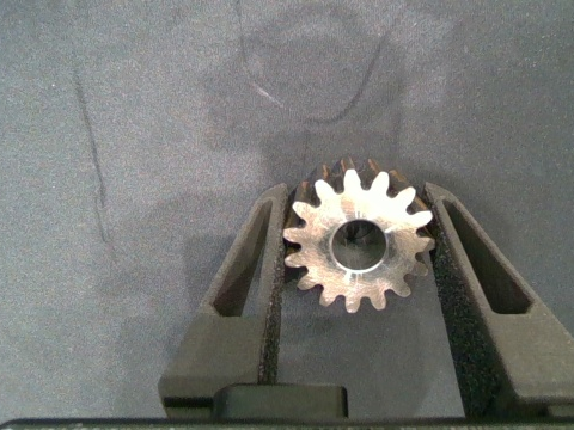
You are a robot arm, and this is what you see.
Based on this photo, what's the distance between the smaller gear at column 355, row 249 and the spot at pixel column 43, row 50? [cm] A rough figure will do.
=> 11 cm
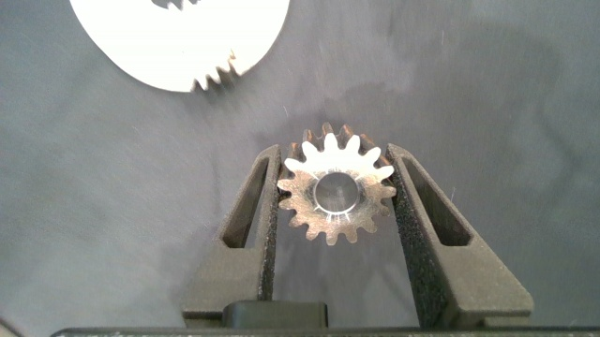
Based on this photo, what's the distance between the spot at pixel column 476, row 285 and the spot at pixel column 268, row 159? [cm] A rough figure will do.
=> 7 cm
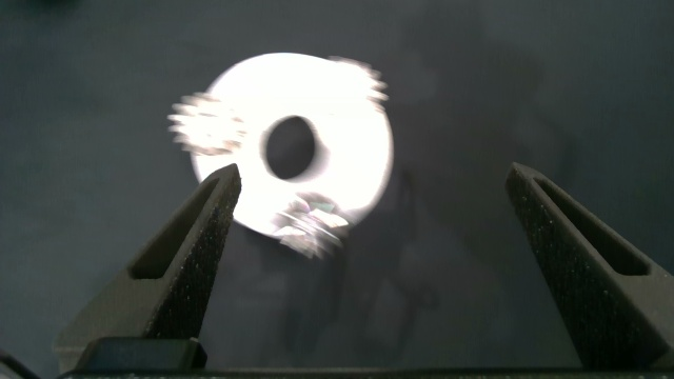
Based on this photo, what's the distance between the spot at pixel column 101, row 219 and the white disc at column 315, row 158? [cm] A rough figure will do.
=> 17 cm
